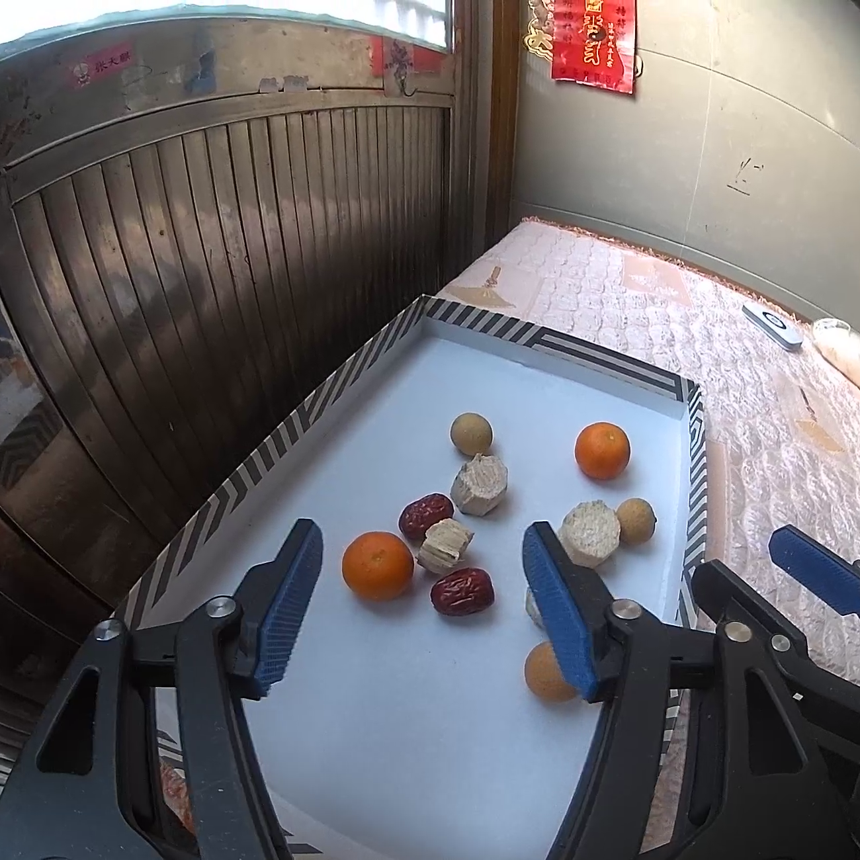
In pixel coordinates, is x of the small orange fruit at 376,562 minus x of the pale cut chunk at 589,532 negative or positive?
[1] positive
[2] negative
2

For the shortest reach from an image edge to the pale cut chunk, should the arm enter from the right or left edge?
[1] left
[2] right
2

